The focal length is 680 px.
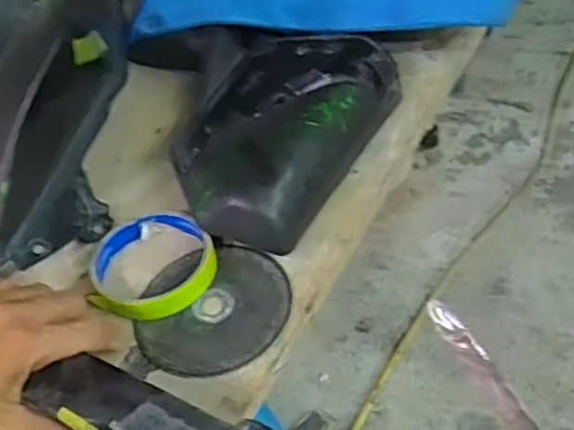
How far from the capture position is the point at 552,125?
44.22 inches

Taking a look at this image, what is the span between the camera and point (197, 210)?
487 millimetres

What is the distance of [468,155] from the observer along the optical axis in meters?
1.11

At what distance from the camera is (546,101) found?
117.7 centimetres

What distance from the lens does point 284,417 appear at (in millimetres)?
810

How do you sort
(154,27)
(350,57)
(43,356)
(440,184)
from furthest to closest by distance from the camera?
1. (440,184)
2. (154,27)
3. (350,57)
4. (43,356)

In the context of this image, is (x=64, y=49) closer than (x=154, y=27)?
Yes

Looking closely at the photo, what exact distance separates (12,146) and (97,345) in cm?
14.9

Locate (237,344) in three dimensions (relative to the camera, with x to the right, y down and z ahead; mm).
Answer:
(-32, 83, 434)

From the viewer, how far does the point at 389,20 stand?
1.940ft

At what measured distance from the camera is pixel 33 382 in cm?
38.2

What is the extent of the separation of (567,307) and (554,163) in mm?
299

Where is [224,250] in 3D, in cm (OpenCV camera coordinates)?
(-4.5, 2.6, 49.0)

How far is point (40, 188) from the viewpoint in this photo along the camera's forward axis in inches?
19.08

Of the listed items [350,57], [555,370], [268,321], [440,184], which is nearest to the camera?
[268,321]

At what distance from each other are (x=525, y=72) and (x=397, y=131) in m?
0.79

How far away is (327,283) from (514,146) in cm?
75.3

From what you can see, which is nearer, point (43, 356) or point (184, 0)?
point (43, 356)

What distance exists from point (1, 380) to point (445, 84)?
16.90 inches

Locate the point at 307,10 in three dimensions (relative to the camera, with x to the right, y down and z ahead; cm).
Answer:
(1.9, -18.7, 62.2)

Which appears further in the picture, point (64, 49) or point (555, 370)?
point (555, 370)

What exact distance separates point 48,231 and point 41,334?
0.12m

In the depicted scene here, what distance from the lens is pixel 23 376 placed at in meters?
0.37
